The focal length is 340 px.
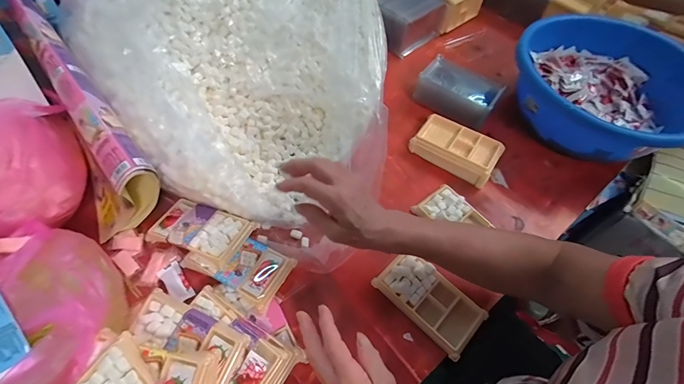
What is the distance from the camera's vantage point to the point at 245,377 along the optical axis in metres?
0.36

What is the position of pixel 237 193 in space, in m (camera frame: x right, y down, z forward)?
(-0.143, 0.002, 0.461)

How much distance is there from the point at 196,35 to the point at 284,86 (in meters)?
0.15

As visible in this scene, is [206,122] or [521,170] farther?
[521,170]

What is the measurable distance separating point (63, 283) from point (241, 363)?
0.20m

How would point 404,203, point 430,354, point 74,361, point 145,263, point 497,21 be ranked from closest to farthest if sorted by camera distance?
point 74,361, point 430,354, point 145,263, point 404,203, point 497,21

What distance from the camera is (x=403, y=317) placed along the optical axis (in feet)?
1.47

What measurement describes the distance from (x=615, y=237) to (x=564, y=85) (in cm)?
34.9

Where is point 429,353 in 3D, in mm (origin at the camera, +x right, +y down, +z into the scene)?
(110, 203, 423)

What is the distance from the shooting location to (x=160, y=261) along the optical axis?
1.514 ft

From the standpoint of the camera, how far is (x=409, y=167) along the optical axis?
585 mm

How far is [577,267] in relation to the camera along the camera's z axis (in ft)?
1.19

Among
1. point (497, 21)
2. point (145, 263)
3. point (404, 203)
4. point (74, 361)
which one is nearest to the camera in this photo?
point (74, 361)

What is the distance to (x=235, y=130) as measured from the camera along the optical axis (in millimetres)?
545

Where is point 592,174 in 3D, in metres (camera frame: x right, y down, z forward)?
(0.442, -0.031, 0.597)

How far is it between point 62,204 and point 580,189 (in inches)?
30.93

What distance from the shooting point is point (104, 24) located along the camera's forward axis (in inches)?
18.93

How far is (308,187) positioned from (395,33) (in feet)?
1.70

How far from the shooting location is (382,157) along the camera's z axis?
0.53 m

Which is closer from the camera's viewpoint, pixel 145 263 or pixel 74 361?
pixel 74 361

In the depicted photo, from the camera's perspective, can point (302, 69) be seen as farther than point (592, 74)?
No

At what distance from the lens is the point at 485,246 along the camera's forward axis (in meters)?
0.39

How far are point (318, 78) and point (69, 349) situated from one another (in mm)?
478
